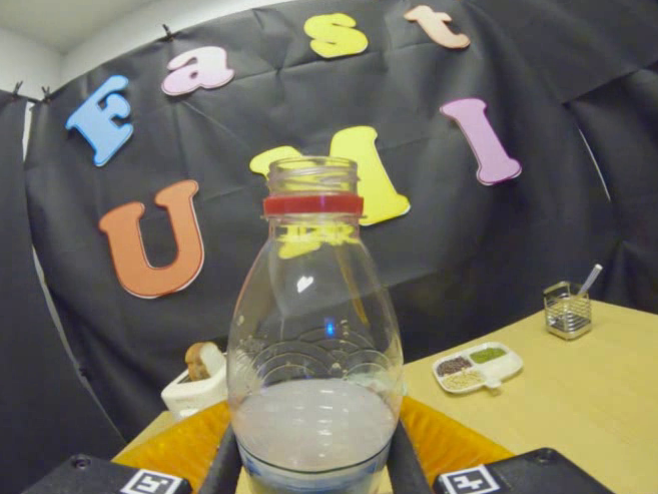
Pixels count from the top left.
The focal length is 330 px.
Q: Of the white divided dish located at (479, 367) and the spot at (35, 241), which is a longer way from the camera?
A: the spot at (35, 241)
Q: Please give distance of the white divided dish located at (479, 367) from the white container located at (194, 385). Spell it out.
A: four hundred ninety-six millimetres
Q: Give the 3D distance separating the spot at (35, 241) and the spot at (207, 307). Spell it out.
A: six hundred fifteen millimetres
Q: Tell me the distance from the camera to the white container located at (194, 385). Spell it out.
A: four hundred sixty millimetres
